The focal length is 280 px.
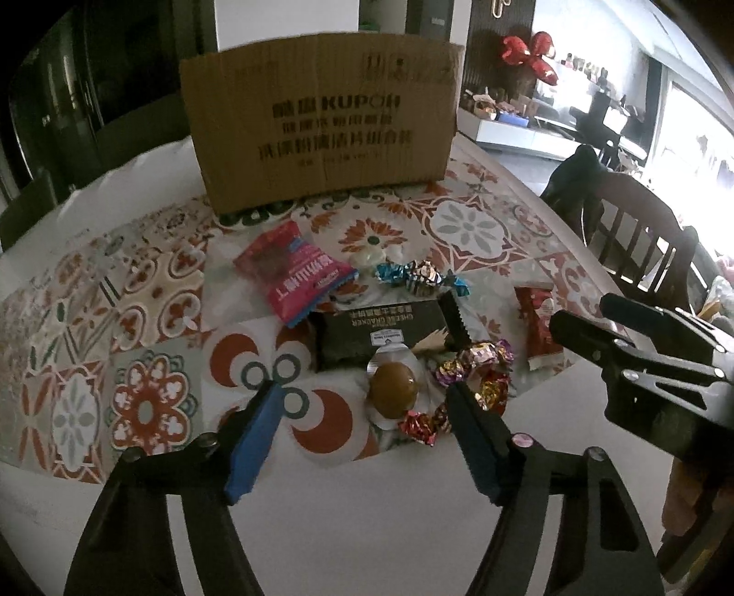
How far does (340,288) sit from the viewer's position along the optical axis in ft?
0.62

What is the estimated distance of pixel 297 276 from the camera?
0.558 feet

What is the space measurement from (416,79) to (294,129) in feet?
0.35

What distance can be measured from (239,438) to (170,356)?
123 millimetres

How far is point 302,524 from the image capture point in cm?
10.7

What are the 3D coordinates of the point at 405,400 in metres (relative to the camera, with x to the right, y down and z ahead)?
(0.021, 0.044, 0.135)

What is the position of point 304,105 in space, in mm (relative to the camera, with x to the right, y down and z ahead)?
(-44, -155, 167)

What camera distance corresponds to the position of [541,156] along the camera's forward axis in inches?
78.33

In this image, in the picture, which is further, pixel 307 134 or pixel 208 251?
pixel 208 251

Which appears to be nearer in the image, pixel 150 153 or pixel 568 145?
pixel 150 153

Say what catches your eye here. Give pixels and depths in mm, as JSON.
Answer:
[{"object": "red packet", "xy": [536, 321], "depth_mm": 157}, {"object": "pink packet", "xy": [293, 274], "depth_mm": 170}, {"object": "patterned mat", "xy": [137, 321], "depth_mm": 167}, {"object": "open cardboard box", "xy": [320, 123], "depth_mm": 184}, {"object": "black cracker packet", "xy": [380, 334], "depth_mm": 159}]

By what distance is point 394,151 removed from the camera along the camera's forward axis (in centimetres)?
22.2

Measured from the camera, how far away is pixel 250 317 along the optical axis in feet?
0.57

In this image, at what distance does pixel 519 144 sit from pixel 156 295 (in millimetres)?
2620

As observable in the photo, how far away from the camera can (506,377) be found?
142mm

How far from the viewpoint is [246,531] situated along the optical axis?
0.10 meters

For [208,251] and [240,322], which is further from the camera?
[208,251]

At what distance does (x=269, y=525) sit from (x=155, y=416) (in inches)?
3.71
